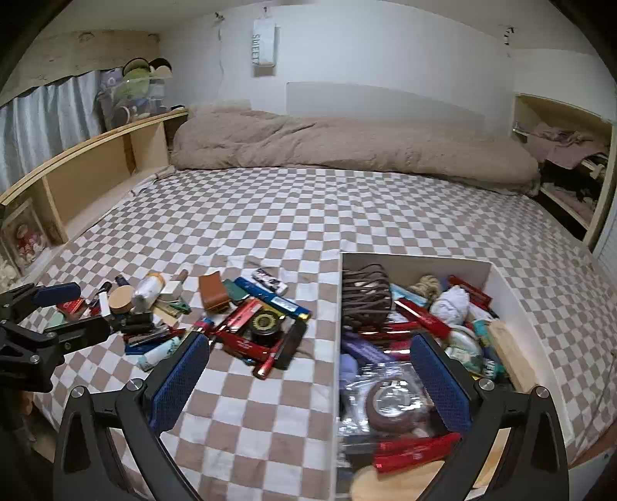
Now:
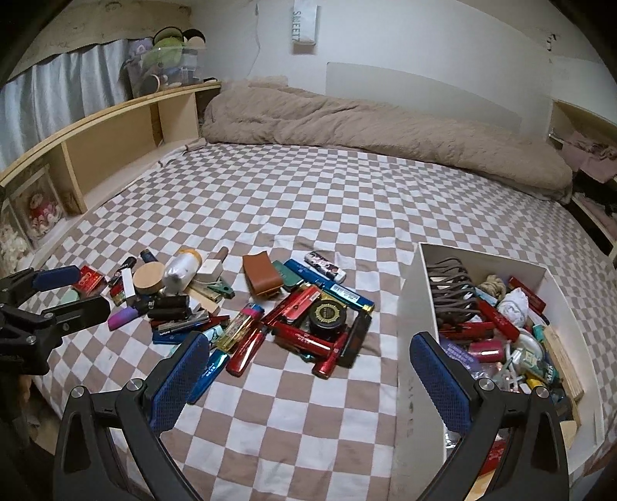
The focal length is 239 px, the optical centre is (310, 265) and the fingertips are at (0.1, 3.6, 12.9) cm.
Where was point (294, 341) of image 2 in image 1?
[236, 348]
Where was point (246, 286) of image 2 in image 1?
[201, 303]
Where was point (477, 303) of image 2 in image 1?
[398, 304]
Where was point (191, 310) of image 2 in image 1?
[154, 325]
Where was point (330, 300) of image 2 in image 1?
[269, 310]
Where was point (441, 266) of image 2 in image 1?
[363, 272]
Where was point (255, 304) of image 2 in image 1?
[206, 317]
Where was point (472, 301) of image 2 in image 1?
[386, 302]
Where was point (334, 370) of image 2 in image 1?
[271, 371]
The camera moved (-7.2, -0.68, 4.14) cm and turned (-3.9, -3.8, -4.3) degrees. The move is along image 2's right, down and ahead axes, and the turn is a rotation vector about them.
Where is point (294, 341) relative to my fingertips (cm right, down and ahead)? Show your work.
In image 1: (236, 348)
Lens distortion: too large to triangulate
Depth ≈ 28.6 cm
Right of the camera ≈ -2.1 cm
Down from the camera ≈ 9.5 cm
Offset = (right, down, depth) − fingertips = (-2.1, 9.5, 28.6) − (0.1, 3.6, 12.9) = (-2.2, 5.9, 15.7) cm
Between the fingers? no
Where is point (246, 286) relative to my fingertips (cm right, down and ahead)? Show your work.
In image 1: (201, 303)
Lens distortion: too large to triangulate
Depth ≈ 37.0 cm
Right of the camera ≈ -10.2 cm
Down from the camera ≈ 3.4 cm
Offset = (right, down, depth) − fingertips = (-10.2, 3.4, 37.0) − (0.1, 3.6, 12.9) = (-10.3, -0.2, 24.1) cm
Between the fingers? no
